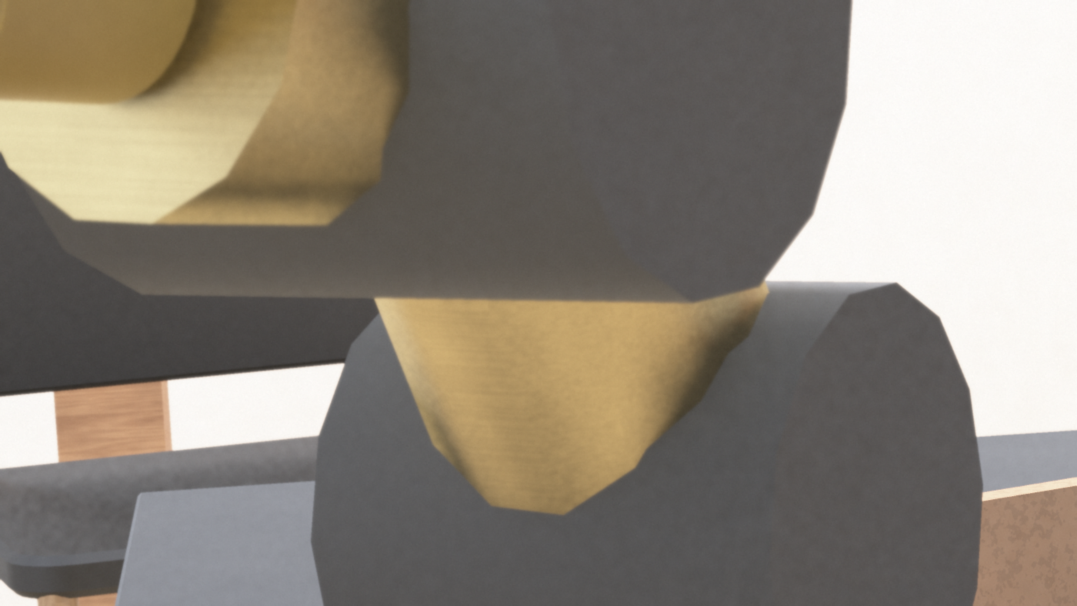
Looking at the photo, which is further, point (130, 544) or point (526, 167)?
point (130, 544)

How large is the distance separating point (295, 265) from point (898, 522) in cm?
20.6

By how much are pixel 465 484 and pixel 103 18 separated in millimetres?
238

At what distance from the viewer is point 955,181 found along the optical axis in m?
4.207

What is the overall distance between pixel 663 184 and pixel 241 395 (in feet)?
11.229

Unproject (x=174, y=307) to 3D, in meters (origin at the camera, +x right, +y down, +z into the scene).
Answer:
(-0.290, 0.004, 2.749)

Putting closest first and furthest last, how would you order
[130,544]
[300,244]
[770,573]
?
[300,244], [770,573], [130,544]

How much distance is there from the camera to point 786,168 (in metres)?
0.581

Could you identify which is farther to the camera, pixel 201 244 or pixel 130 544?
pixel 130 544

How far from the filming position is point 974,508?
0.770 meters

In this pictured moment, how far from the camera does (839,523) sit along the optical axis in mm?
713

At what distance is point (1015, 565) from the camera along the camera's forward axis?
3.805 feet

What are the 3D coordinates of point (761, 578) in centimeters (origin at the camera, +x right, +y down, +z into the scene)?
(4.4, 5.5, 68.8)

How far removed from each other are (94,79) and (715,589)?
0.738 feet

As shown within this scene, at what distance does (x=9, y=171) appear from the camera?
106.20 inches

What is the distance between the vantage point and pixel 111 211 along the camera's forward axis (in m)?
0.536

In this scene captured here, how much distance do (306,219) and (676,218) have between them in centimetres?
5.9

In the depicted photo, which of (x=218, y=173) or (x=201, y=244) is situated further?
(x=201, y=244)

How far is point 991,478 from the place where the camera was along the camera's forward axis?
1623 millimetres

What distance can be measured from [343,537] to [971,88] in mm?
3522

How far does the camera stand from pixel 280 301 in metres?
2.777

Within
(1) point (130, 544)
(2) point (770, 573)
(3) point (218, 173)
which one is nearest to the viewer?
(3) point (218, 173)

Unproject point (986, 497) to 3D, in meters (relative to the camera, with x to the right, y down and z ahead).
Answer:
(0.150, 0.065, 1.156)
